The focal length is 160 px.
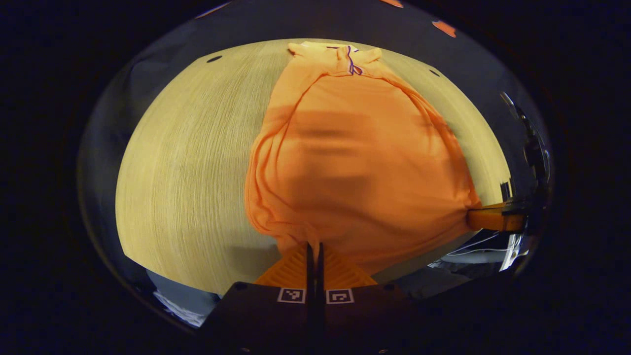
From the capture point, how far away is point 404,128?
0.664 feet

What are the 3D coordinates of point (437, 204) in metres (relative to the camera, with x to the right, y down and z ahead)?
(0.175, 0.037, 0.176)

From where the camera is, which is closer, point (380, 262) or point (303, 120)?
point (380, 262)

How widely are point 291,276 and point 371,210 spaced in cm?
11.6

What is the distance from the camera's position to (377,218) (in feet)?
0.54

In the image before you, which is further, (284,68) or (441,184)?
(284,68)

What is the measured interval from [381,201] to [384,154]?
69 millimetres

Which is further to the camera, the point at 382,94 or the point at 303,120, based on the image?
the point at 382,94

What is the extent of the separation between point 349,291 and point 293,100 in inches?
9.62

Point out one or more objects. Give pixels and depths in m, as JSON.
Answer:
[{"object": "table", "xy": [187, 158], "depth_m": 0.165}, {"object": "shirt", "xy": [355, 162], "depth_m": 0.180}]

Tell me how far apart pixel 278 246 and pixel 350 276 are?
8.9 centimetres

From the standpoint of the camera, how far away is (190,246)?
5.41 inches

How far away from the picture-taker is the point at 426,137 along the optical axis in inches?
8.02

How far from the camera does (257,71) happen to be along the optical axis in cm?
22.6

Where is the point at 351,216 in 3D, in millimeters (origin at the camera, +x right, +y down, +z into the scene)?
(39, 42, 164)

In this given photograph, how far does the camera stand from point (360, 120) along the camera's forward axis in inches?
7.74

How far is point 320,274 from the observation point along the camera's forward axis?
93 millimetres

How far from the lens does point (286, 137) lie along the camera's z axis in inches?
7.14
